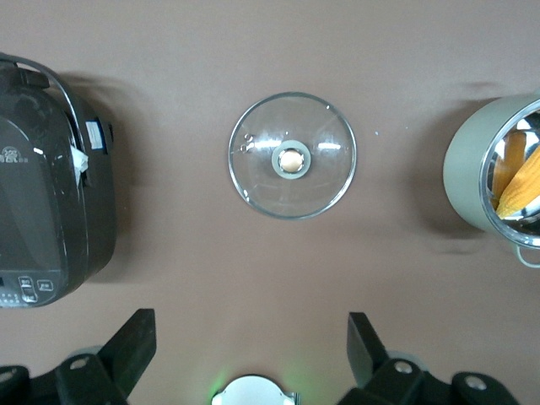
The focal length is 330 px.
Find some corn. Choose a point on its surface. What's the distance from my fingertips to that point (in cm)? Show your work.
Where the fingertips would meet: pixel (252, 329), depth ~ 16.4 cm
Corn: pixel (507, 166), depth ~ 57.3 cm
Forward = object depth - fingertip depth = 57.3 - 16.4 = 40.9 cm
Right of the fingertips ~ 42.6 cm
Down from the fingertips ~ -13.2 cm
Straight-line distance = sqrt(forward**2 + right**2 + down**2) = sqrt(40.9**2 + 42.6**2 + (-13.2)**2) = 60.5 cm
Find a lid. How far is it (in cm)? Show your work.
Location: (293, 145)
Edge pixels: (229, 155), (355, 155)
Apparent span = 355 - 229 = 126 px
Real span ~ 24.0 cm
Depth = focal length * real span / apparent span = 330 * 24.0 / 126 = 62.9 cm
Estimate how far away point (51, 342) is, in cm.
73.0
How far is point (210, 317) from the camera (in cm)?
70.4
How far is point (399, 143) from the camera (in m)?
0.61
